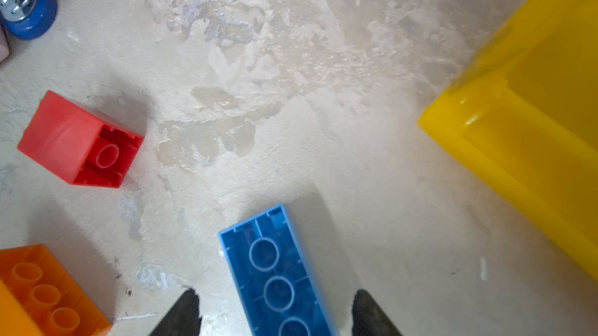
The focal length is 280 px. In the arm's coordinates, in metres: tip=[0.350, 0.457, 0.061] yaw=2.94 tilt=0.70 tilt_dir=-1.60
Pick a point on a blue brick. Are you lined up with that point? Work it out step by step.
Blue brick: pixel (280, 295)
Going straight down, the gripper lands at: (286, 294)
Error right in the picture ≈ -0.002 m
Error up in the picture ≈ 0.000 m
Picture right, in the arm's axes = (cos(yaw), sin(yaw)) = (cos(2.94), sin(2.94)) = (-0.980, 0.200)
Picture up, in the arm's axes = (-sin(yaw), cos(yaw)) = (-0.200, -0.980)
Move = error right × picture right + error up × picture up = -0.002 × (-0.980, 0.200) + 0.000 × (-0.200, -0.980) = (0.002, 0.000) m
Goal = tip + move = (0.350, 0.457) + (0.002, 0.000) = (0.352, 0.457) m
Distance to move = √(0.002² + 0.000²) = 0.002 m
Lined up (within 0.02 m)? 0.002 < 0.02, so yes
